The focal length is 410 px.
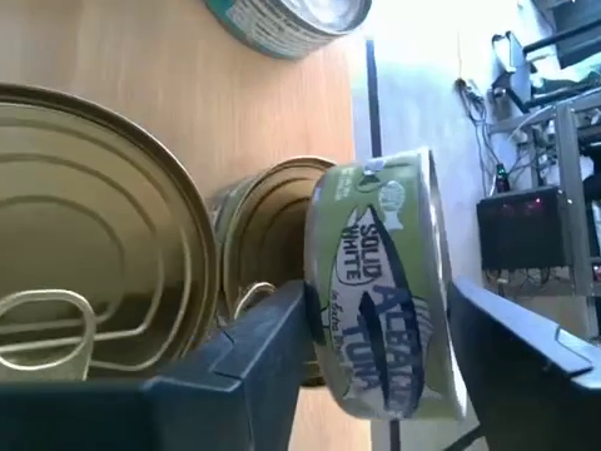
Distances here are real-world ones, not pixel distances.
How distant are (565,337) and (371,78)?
82.27 inches

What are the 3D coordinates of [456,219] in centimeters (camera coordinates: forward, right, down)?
(244.0, 96.8, -3.5)

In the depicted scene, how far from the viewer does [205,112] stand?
0.169 meters

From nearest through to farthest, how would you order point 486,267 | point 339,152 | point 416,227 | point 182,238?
1. point 416,227
2. point 182,238
3. point 339,152
4. point 486,267

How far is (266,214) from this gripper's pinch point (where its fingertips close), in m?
0.061

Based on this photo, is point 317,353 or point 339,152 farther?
point 339,152

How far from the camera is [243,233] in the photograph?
14.4 cm

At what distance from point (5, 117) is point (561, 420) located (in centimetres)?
13.2

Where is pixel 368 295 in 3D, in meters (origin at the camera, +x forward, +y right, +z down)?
(0.097, 0.017, 0.017)

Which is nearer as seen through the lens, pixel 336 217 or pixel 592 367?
pixel 592 367

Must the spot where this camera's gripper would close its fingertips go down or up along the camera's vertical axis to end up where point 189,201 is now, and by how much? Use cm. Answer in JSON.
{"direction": "up", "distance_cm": 2.6}

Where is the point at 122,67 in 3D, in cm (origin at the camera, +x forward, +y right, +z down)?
(14.9, -6.1, -5.5)

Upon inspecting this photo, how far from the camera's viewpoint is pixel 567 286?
2518 millimetres

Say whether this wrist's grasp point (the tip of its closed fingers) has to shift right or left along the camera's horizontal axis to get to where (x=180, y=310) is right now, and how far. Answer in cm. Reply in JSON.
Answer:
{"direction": "left", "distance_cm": 5.7}

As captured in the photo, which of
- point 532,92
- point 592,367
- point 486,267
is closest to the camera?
point 592,367

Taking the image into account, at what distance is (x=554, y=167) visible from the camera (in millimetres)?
2861

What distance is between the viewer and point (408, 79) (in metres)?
2.242

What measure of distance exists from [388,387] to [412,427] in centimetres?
212.9

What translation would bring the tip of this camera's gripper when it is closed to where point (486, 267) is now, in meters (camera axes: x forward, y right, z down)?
(2.548, 1.245, 0.267)

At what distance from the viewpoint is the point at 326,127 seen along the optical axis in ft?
0.711

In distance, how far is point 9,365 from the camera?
0.096 meters

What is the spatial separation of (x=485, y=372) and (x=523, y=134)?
3.591 m

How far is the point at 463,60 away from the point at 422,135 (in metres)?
0.947

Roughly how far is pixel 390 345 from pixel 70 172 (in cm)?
9.3

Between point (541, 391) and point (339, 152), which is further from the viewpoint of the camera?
point (339, 152)

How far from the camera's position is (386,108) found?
6.736ft

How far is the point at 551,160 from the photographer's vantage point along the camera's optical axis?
2.869 m
